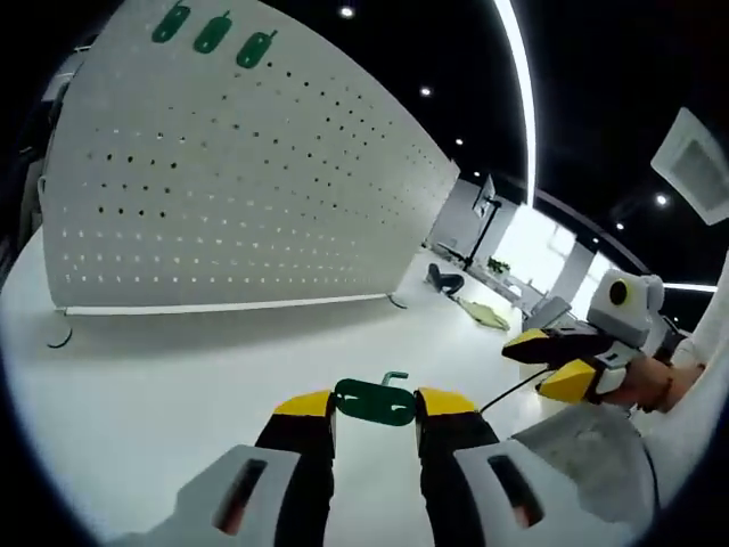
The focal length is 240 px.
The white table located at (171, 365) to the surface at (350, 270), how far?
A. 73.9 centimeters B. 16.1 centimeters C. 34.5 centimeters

C

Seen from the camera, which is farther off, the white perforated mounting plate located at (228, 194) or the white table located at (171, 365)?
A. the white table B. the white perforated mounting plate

B

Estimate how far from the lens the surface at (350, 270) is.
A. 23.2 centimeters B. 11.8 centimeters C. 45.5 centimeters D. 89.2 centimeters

C

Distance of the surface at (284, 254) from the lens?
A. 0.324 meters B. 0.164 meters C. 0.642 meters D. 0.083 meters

A

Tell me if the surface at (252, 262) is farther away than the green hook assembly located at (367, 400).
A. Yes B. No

A

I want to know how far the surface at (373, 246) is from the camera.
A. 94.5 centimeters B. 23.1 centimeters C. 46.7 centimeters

C

